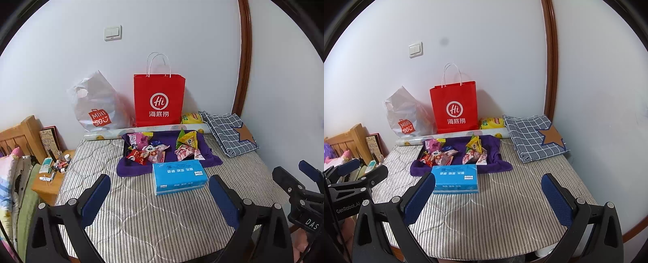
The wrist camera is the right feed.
The real-world distance between the purple cloth at 502,164 and the blue tissue pack at 455,179 is approximately 18cm.
Comparing the yellow-green packet at 474,143 and the blue tissue pack at 455,179, the more distant object is the yellow-green packet.
Along the camera's viewing axis, the purple cloth at 502,164 is 45cm out.
The camera sees the spot at pixel 494,139 at a depth of 58cm.
